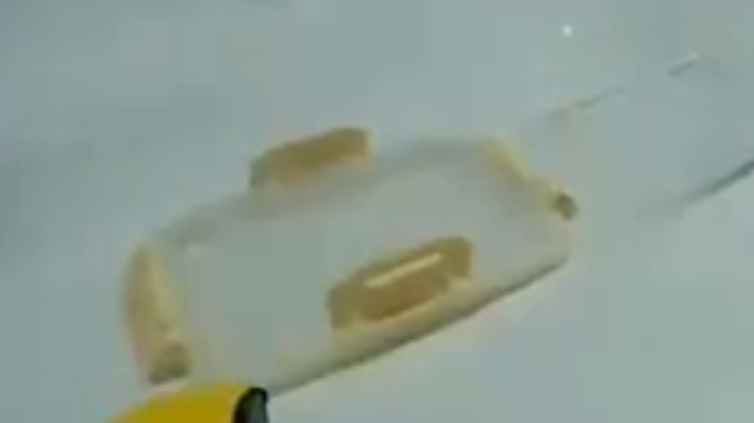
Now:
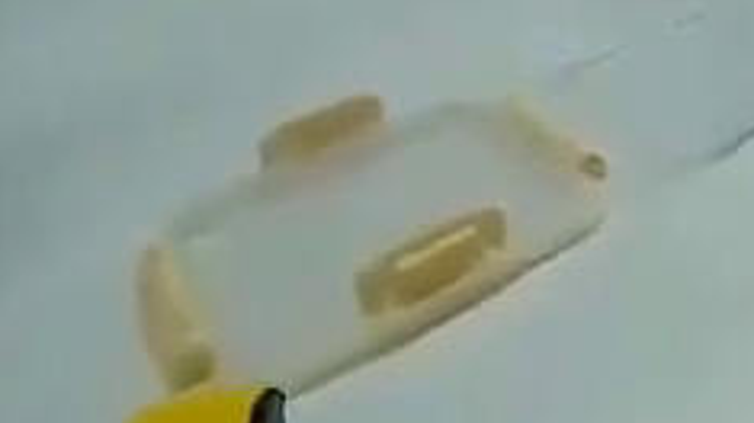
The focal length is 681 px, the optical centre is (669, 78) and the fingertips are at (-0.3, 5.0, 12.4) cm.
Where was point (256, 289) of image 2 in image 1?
[238, 297]
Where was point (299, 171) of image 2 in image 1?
[286, 192]
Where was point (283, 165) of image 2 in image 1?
[271, 185]
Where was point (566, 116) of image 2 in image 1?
[541, 158]
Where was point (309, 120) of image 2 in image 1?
[298, 146]
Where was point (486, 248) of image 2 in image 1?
[450, 275]
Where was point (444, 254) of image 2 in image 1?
[411, 277]
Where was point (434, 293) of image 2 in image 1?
[402, 312]
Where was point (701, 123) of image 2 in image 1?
[677, 169]
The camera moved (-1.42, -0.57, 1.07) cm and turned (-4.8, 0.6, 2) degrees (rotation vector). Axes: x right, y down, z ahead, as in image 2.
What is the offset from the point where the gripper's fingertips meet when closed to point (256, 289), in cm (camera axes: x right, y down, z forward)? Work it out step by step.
In image 1: (238, 297)
Lens distortion: too large to triangulate
Estimated depth ≈ 21.7 cm
Right of the camera ≈ -15.8 cm
Down from the camera ≈ 8.1 cm
From the fingertips = (right, down, depth) - fingertips = (-15.8, 8.1, 21.7) - (-0.3, 5.0, 12.4) = (-15.5, 3.1, 9.3) cm
Would closing now pinch that exact spot? no
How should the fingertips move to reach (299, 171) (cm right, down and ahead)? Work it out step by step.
In image 1: (286, 192)
Lens distortion: too large to triangulate
Estimated depth ≈ 27.2 cm
Right of the camera ≈ -16.6 cm
Down from the camera ≈ 4.2 cm
From the fingertips = (right, down, depth) - fingertips = (-16.6, 4.2, 27.2) - (-0.3, 5.0, 12.4) = (-16.3, -0.8, 14.8) cm
Would closing now pinch that exact spot? no
